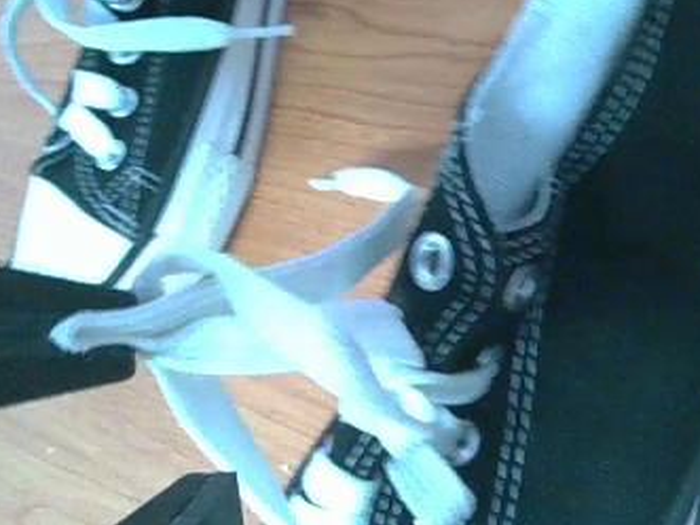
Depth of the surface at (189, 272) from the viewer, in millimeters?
133 millimeters, roughly.
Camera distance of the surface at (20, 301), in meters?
Depth: 0.115 meters.
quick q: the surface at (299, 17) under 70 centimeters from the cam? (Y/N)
Y.
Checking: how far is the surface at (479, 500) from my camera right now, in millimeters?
I'd say 161 millimeters.
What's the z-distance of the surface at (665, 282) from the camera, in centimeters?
Roughly 14.4 centimeters from the viewpoint.
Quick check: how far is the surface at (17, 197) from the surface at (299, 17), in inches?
Estimated: 6.9 inches.
